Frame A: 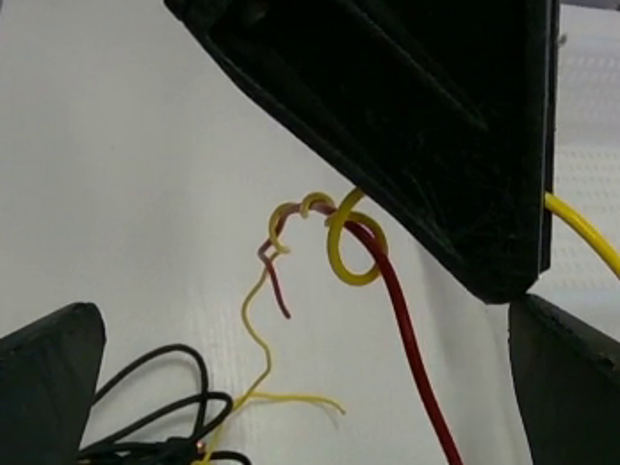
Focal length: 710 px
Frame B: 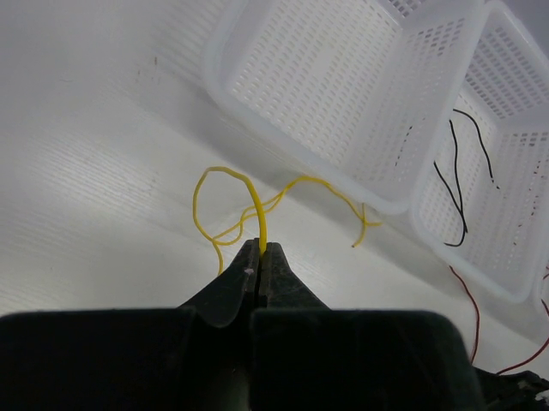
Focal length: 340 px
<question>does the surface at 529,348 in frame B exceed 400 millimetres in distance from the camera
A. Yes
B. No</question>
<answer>A.</answer>
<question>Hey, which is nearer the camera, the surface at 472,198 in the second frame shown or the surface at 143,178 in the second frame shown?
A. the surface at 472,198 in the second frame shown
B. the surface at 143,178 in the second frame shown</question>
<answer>B.</answer>
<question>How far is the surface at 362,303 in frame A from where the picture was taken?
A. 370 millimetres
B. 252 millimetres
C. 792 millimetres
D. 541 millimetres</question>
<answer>D.</answer>
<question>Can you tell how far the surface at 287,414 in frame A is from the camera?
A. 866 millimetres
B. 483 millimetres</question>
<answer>B.</answer>
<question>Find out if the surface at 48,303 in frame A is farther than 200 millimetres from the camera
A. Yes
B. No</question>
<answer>A.</answer>
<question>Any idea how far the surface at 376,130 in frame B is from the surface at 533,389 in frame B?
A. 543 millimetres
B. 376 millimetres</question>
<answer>B.</answer>
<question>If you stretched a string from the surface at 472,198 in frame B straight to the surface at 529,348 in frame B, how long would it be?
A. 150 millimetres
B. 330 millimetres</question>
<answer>B.</answer>
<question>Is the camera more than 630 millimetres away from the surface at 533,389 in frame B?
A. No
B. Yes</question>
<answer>A.</answer>
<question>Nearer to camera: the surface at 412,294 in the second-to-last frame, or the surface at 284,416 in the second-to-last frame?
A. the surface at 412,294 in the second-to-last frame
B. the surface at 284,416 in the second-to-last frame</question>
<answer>B.</answer>
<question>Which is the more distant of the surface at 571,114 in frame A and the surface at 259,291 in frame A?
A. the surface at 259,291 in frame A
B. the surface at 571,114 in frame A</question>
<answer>B.</answer>
